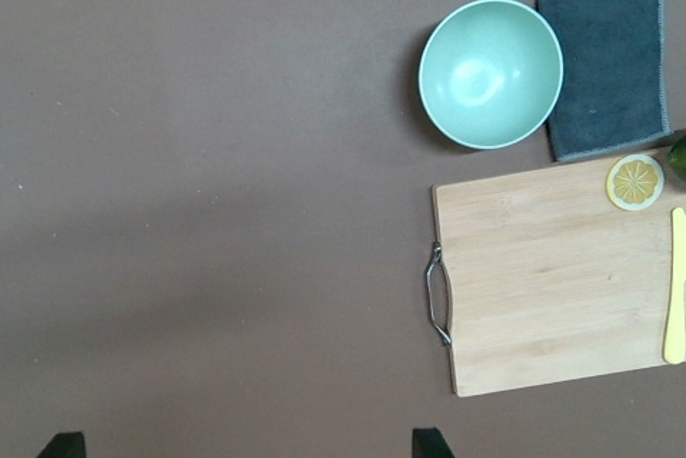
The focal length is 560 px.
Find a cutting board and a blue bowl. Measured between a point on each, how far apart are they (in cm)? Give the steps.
Cutting board: pixel (559, 276), depth ≈ 58.5 cm
Blue bowl: pixel (492, 62), depth ≈ 54.2 cm
Offset in the image plane ≈ 23.1 cm
Depth offset = 58.5 − 54.2 = 4.3 cm
Total distance = √(offset in the image plane² + depth offset²) = √(23.1² + 4.3²) = 23.5 cm
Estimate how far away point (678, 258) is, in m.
0.58
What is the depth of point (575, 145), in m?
0.56
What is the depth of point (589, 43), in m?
0.55
